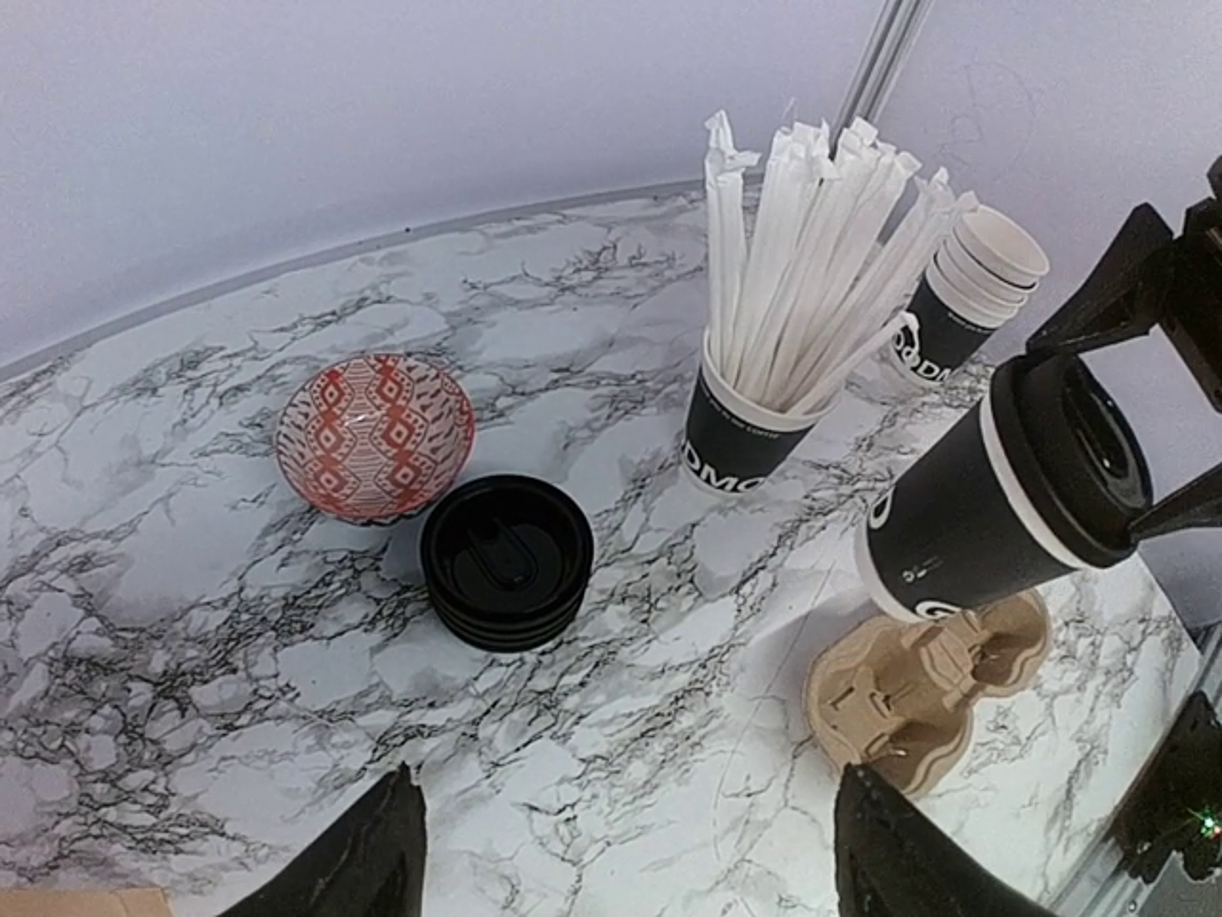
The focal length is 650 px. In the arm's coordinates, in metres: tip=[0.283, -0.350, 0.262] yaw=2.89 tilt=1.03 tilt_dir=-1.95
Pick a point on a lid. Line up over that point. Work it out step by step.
Lid: at (506, 543)
Going straight down, the gripper lands at: (533, 836)
Gap right in the picture: about -0.023 m
Gap up in the picture: about 0.152 m
Picture right, in the arm's axes = (cos(yaw), sin(yaw)) = (cos(2.89), sin(2.89)) = (-0.969, 0.249)
Picture up, in the arm's axes = (-sin(yaw), cos(yaw)) = (-0.249, -0.969)
Move = gap right * picture right + gap up * picture up = -0.023 * (-0.969, 0.249) + 0.152 * (-0.249, -0.969) = (-0.016, -0.153) m
Goal = tip + move = (0.283, -0.350) + (-0.016, -0.153) = (0.267, -0.503) m
Distance to move = sqrt((-0.016)^2 + (-0.153)^2) = 0.154 m
Lined up before moving (within 0.02 m)? 0.154 >= 0.02, so no
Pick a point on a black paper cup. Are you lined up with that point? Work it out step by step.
Black paper cup: at (957, 539)
Going straight down, the gripper lands at: (533, 836)
Gap right in the picture: about 0.141 m
Gap up in the picture: about 0.091 m
Picture right, in the arm's axes = (cos(yaw), sin(yaw)) = (cos(2.89), sin(2.89)) = (-0.969, 0.249)
Picture up, in the arm's axes = (-sin(yaw), cos(yaw)) = (-0.249, -0.969)
Move = gap right * picture right + gap up * picture up = 0.141 * (-0.969, 0.249) + 0.091 * (-0.249, -0.969) = (-0.159, -0.053) m
Goal = tip + move = (0.283, -0.350) + (-0.159, -0.053) = (0.124, -0.403) m
Distance to move = sqrt((-0.159)^2 + (-0.053)^2) = 0.168 m
Lined up (within 0.02 m)? 0.168 >= 0.02, so no
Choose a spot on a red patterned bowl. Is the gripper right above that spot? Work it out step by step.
Red patterned bowl: at (375, 434)
Going straight down, the gripper lands at: (533, 836)
Gap right in the picture: about -0.117 m
Gap up in the picture: about 0.235 m
Picture right, in the arm's axes = (cos(yaw), sin(yaw)) = (cos(2.89), sin(2.89)) = (-0.969, 0.249)
Picture up, in the arm's axes = (-sin(yaw), cos(yaw)) = (-0.249, -0.969)
Move = gap right * picture right + gap up * picture up = -0.117 * (-0.969, 0.249) + 0.235 * (-0.249, -0.969) = (0.055, -0.257) m
Goal = tip + move = (0.283, -0.350) + (0.055, -0.257) = (0.338, -0.607) m
Distance to move = sqrt(0.055^2 + (-0.257)^2) = 0.263 m
Lined up (within 0.02 m)? 0.263 >= 0.02, so no
